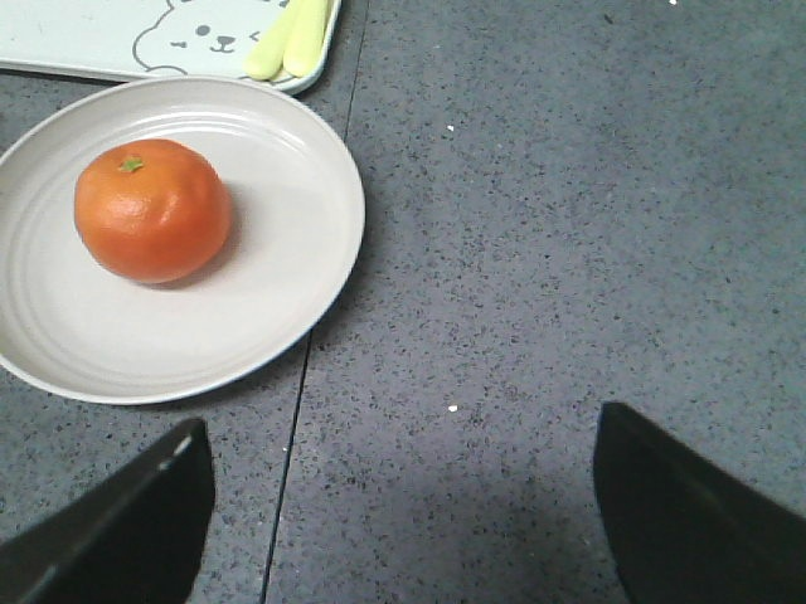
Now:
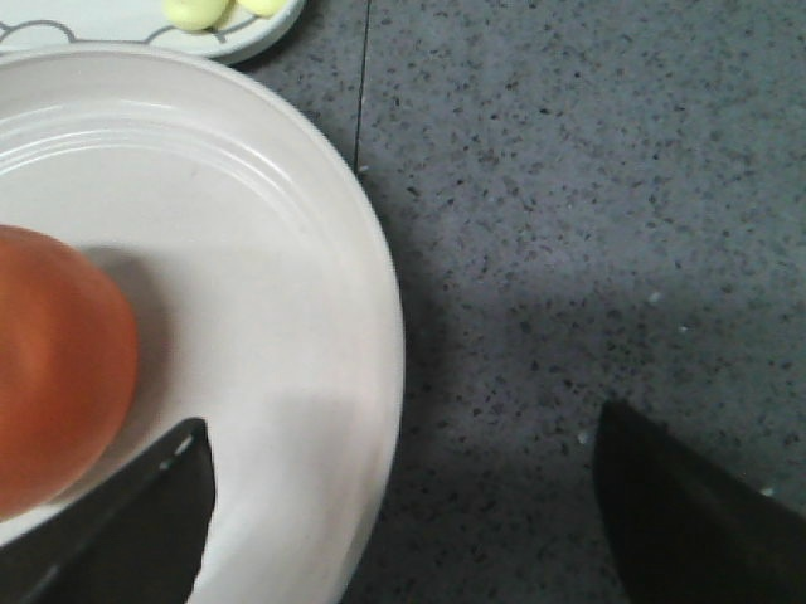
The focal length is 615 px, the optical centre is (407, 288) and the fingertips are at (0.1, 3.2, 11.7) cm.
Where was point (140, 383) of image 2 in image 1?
[228, 236]
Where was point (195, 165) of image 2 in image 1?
[259, 144]
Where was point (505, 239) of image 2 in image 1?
[418, 193]
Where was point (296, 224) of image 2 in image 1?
[311, 174]
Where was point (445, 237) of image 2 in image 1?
[386, 190]
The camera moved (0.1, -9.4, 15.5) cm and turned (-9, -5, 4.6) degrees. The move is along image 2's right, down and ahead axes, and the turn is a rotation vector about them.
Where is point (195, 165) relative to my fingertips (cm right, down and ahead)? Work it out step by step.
Same point in image 1: (259, 144)
Lens distortion: small
Corrected for the turn = (259, 144) rotated by (9, 5, -4.6) degrees = (294, 52)
Parallax in y = 52 - 165 = -113 px
Pixels from centre = 52 - 288 = -236 px
Depth = (focal length · move down - pixels from centre · move ahead) / parallax = (615 · (-9.4) - (-236) · 15.5) / (-113) = (-5781 - (-3658)) / (-113) = -2123 / (-113) = 18.8 cm
Right of the camera = (x - centre x) · depth / focal length = (195 - 407) · 18.8 / 615 = -6.5 cm
Down from the camera = (y - centre y) · depth / focal length = (165 - 288) · 18.8 / 615 = -3.8 cm
From the fingertips = (right, down, depth) - fingertips = (-6.5, -3.8, 18.8) - (0.1, 3.2, 11.7) = (-6.6, -7.0, 7.1) cm
Between the fingers? no
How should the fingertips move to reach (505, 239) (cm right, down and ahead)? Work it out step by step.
Same point in image 1: (418, 193)
Lens distortion: small
Corrected for the turn = (418, 193) rotated by (9, 5, -4.6) degrees = (461, 87)
Parallax in y = 87 - 239 = -152 px
Pixels from centre = 87 - 288 = -201 px
Depth = (focal length · move down - pixels from centre · move ahead) / parallax = (615 · (-9.4) - (-201) · 15.5) / (-152) = (-5781 - (-3115.5)) / (-152) = -2665.5 / (-152) = 17.5 cm
Right of the camera = (x - centre x) · depth / focal length = (505 - 407) · 17.5 / 615 = 2.8 cm
Down from the camera = (y - centre y) · depth / focal length = (239 - 288) · 17.5 / 615 = -1.4 cm
From the fingertips = (right, down, depth) - fingertips = (2.8, -1.4, 17.5) - (0.1, 3.2, 11.7) = (2.7, -4.6, 5.8) cm
Between the fingers? no
